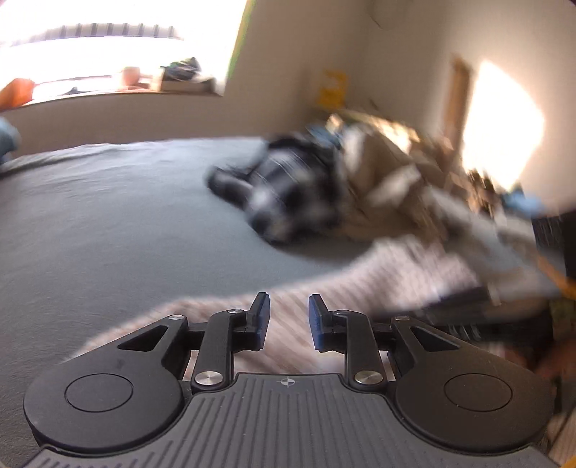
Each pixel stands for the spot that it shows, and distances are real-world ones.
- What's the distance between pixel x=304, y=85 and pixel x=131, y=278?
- 182.7 cm
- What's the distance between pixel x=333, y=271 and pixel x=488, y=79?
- 191.5 cm
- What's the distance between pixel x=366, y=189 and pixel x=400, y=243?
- 10.3 cm
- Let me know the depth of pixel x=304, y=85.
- 167.0 cm
